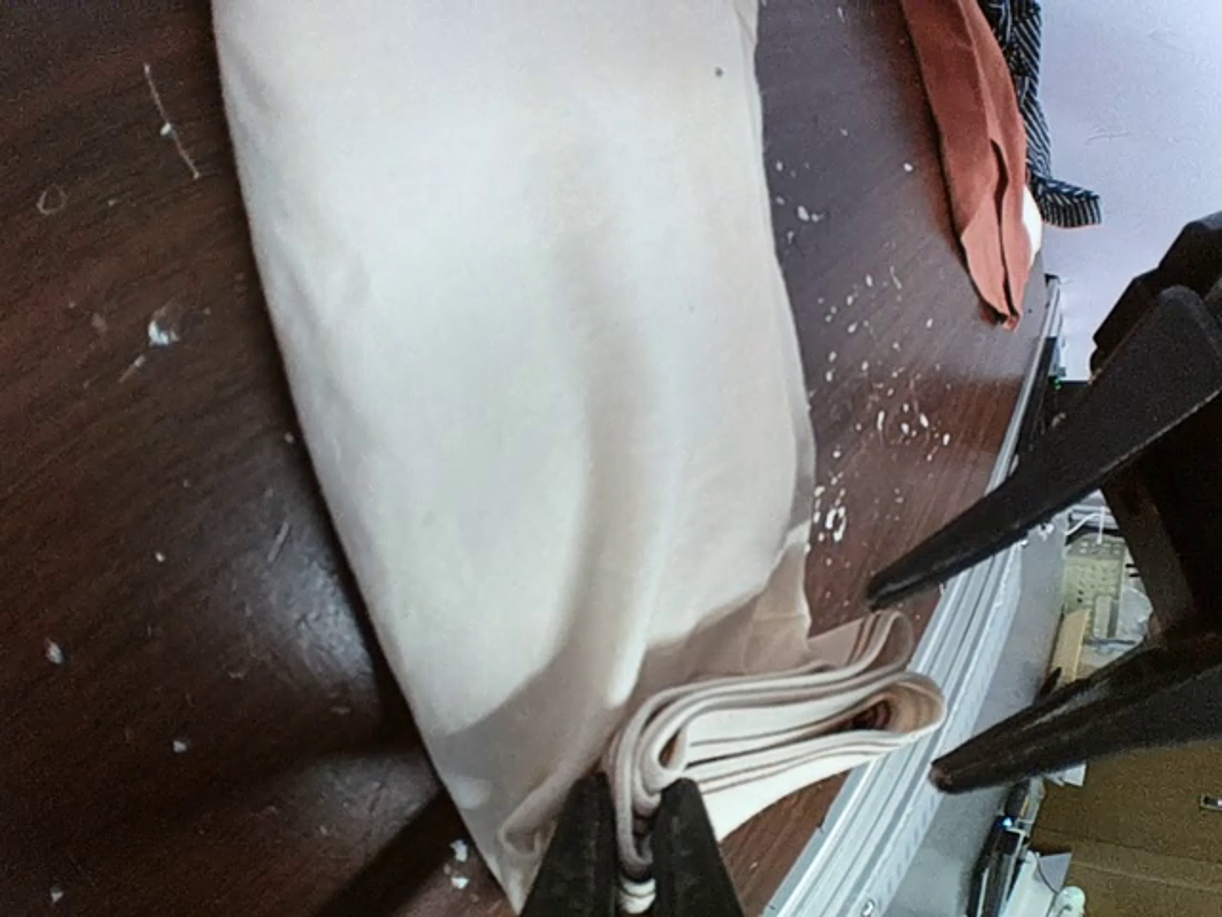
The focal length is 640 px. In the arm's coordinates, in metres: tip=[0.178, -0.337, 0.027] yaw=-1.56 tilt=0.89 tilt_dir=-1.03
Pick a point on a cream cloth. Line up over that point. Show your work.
Cream cloth: at (506, 195)
Going straight down, the gripper lands at: (635, 805)
Offset right in the picture ≈ -0.015 m
Offset up in the picture ≈ 0.093 m
Picture right, in the arm's axes = (cos(yaw), sin(yaw)) = (cos(-1.56), sin(-1.56)) = (0.011, -1.000)
Picture up, in the arm's axes = (-sin(yaw), cos(yaw)) = (1.000, 0.011)
Move = offset right × picture right + offset up × picture up = -0.015 × (0.011, -1.000) + 0.093 × (1.000, 0.011) = (0.093, 0.016) m
Goal = tip + move = (0.178, -0.337) + (0.093, 0.016) = (0.271, -0.321) m
Length of the move = √(0.093² + 0.016²) = 0.094 m
Lined up before the move (within 0.02 m)? 0.094 ≥ 0.02, so no
